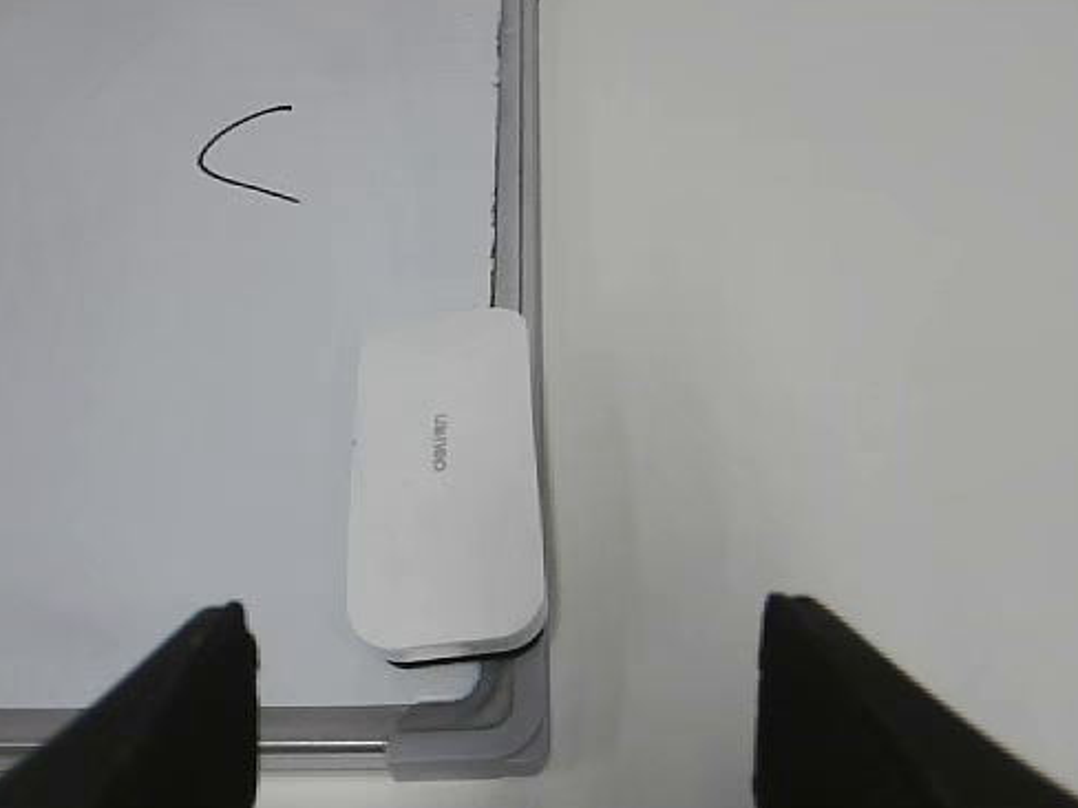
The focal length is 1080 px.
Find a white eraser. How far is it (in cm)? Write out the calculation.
Pixel: (447, 581)
Opposite edges: (351, 492), (537, 481)
Span in the image = √((537 - 351)² + (492 - 481)²) = 186 px
Real span ≈ 5.9 cm
Distance = focal length · real span / span in the image = 1080 · 5.9 / 186 = 34.3 cm
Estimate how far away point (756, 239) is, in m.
0.448
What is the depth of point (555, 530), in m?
0.373
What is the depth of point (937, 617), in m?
0.346
